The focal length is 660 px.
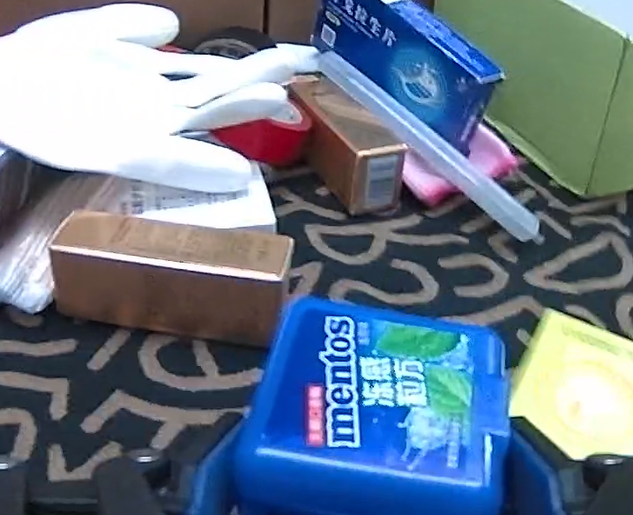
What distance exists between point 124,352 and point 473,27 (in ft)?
0.874

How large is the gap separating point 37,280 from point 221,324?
0.236ft

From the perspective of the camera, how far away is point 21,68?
9.97 inches

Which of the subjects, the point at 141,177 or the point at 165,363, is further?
the point at 141,177

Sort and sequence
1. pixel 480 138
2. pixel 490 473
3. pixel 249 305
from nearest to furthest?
pixel 490 473
pixel 249 305
pixel 480 138

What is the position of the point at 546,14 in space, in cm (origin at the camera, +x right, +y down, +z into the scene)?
(11.2, -12.1, 29.6)

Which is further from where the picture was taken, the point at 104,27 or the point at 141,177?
the point at 104,27

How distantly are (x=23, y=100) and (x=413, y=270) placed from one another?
0.172m

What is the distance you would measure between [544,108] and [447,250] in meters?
0.109

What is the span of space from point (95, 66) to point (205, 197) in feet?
0.259

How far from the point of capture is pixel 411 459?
11.1cm

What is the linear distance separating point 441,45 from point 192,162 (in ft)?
0.409

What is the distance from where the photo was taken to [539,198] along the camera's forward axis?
0.305 meters

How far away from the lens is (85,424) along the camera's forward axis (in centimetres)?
18.9

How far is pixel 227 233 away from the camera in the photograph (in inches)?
8.63

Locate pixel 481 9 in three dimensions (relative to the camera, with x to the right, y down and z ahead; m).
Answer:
(0.091, -0.141, 0.345)

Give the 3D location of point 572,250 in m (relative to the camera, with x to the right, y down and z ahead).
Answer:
(0.112, -0.003, 0.272)

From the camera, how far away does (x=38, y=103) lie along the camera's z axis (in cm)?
24.6

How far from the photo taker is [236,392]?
0.671ft

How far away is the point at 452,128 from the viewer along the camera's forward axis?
0.297 m

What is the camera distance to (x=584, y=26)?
274mm

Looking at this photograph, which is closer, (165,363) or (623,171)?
(165,363)

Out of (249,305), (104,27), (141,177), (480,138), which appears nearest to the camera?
(249,305)
